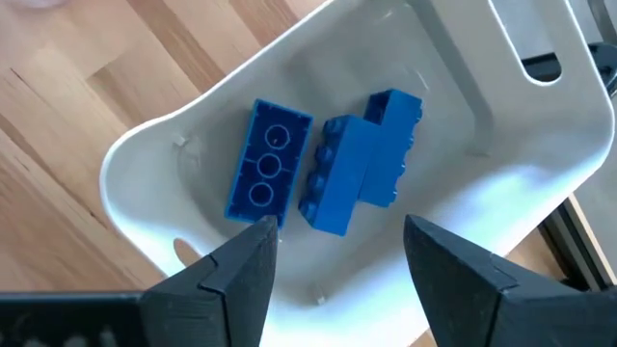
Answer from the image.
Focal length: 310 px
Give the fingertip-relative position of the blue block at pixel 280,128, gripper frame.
2.9 centimeters to the left, 2.0 centimeters up and 6.9 centimeters forward.
